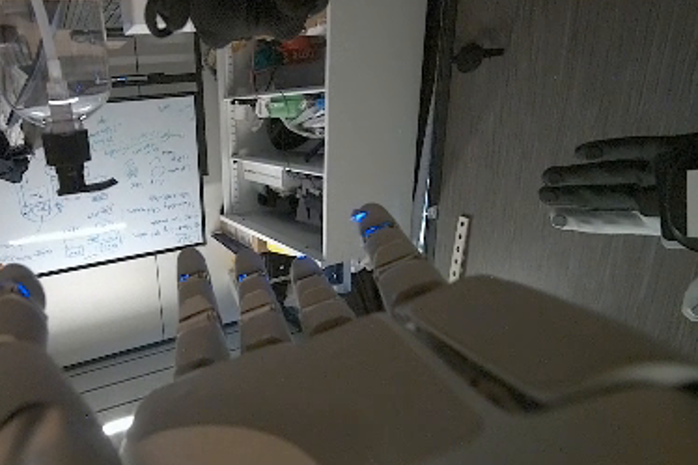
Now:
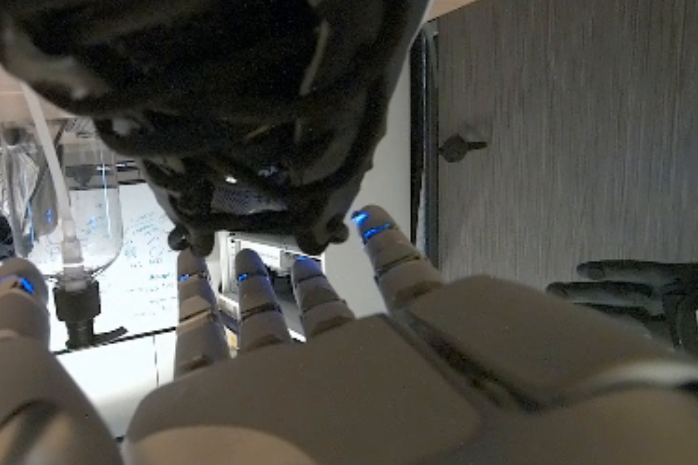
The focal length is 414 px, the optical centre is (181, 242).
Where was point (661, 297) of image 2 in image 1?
[655, 167]
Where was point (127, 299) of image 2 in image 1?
[129, 219]
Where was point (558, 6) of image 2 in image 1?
out of view
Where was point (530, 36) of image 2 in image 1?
out of view
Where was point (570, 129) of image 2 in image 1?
[594, 31]
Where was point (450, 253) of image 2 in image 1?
[454, 170]
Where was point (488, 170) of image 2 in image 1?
[502, 80]
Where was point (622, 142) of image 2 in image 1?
[648, 44]
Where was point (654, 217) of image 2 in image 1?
[668, 124]
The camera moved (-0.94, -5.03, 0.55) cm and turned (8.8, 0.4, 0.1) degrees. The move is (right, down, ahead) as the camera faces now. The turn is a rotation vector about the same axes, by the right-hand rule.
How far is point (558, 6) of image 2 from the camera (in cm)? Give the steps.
Match in image 1: out of view, so can't triangulate
Estimated depth ≈ 117.5 cm
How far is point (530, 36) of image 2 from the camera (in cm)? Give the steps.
Match in image 1: out of view, so can't triangulate
Estimated depth ≈ 125.6 cm
